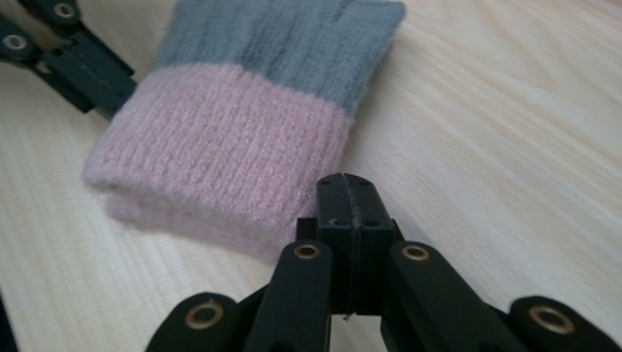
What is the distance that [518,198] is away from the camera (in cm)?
12.5

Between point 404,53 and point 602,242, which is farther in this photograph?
point 404,53

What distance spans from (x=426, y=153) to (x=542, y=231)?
2.03 inches

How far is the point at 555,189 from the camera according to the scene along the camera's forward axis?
0.410ft

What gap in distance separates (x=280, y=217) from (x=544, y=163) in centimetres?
11.1

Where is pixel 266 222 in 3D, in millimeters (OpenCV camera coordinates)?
(-15, 15, 105)

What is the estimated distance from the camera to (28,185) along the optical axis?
148 millimetres

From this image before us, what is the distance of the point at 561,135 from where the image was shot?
13.3 centimetres

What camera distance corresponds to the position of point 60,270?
0.430 ft

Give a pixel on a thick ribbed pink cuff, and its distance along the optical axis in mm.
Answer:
[220, 147], 122 mm

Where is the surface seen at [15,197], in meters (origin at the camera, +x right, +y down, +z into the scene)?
(-0.136, 0.010, 0.146)

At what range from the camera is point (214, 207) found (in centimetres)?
11.6

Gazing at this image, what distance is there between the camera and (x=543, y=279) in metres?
0.114

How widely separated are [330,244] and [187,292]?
78mm

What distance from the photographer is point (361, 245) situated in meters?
0.073

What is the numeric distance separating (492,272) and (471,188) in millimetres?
33

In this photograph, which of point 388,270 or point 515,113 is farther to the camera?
point 515,113

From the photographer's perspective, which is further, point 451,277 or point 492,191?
point 492,191
